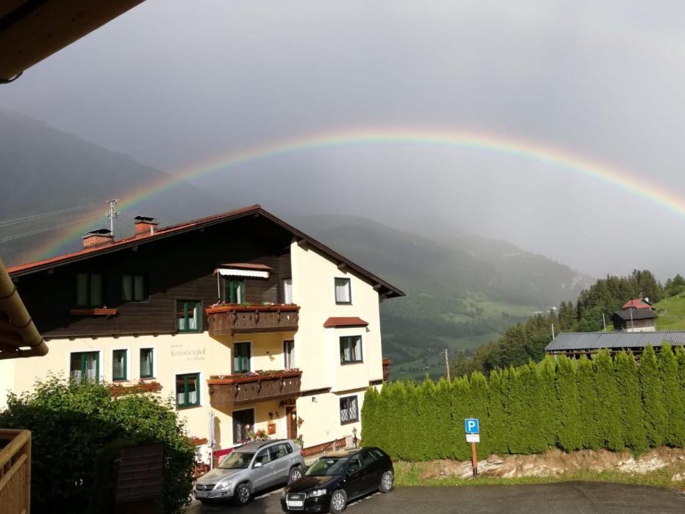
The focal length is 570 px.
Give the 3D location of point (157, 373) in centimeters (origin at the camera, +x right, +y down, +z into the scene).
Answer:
(-819, 515, 2586)

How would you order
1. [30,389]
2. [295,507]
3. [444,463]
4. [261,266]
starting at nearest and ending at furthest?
[295,507] → [30,389] → [444,463] → [261,266]

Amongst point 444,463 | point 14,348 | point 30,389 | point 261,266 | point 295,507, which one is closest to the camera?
point 14,348

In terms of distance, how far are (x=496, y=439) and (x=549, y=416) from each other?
2.55 m

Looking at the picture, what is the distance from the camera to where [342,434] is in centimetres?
3292

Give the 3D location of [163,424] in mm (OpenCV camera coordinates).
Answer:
(-4293, 4008, 13980)

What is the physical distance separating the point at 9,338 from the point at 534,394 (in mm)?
21943

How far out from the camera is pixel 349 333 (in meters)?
33.6

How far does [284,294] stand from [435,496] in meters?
14.6

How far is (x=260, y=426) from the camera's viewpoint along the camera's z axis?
2971cm

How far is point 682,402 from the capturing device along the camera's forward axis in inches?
862

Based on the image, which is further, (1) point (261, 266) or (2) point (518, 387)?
(1) point (261, 266)

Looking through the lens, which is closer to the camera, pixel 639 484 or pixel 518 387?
pixel 639 484

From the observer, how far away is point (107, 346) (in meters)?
24.2

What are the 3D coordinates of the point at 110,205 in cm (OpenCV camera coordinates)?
(-1687, -372, 4232)

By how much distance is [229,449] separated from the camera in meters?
27.6

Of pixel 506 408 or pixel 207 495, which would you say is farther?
pixel 506 408

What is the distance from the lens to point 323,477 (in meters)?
19.0

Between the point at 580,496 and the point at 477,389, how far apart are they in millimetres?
7418

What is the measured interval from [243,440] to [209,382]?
12.2 ft

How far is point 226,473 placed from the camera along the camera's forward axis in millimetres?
21112

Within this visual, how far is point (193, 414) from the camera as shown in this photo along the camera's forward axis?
26775mm

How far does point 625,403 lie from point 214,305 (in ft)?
61.4
